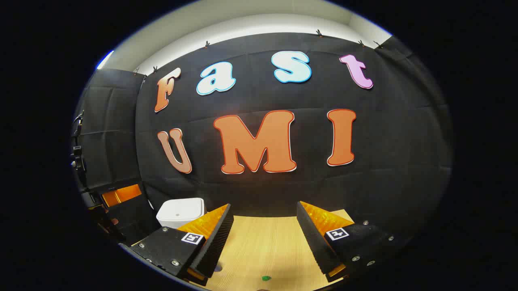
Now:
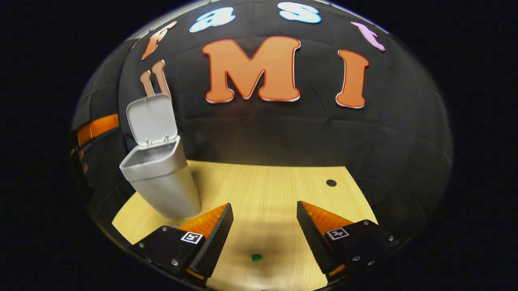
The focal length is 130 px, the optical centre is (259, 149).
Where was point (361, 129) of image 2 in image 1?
[354, 179]
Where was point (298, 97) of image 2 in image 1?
[295, 167]
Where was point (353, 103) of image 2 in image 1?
[342, 161]
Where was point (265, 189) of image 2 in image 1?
[273, 237]
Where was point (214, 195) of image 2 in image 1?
[232, 243]
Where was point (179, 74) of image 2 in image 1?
[196, 144]
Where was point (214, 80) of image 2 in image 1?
[226, 155]
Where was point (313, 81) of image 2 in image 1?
[307, 150]
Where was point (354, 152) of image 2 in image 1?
[350, 197]
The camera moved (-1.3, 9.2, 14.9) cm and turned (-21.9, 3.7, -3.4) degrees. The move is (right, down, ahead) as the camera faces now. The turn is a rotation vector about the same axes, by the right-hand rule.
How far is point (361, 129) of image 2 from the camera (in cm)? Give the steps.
Same point in image 1: (354, 179)
Lens distortion: too large to triangulate
Depth by eye ≈ 47.3 cm
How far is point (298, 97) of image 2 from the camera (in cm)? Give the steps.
Same point in image 1: (295, 167)
Lens distortion: too large to triangulate
Depth by eye ≈ 42.4 cm
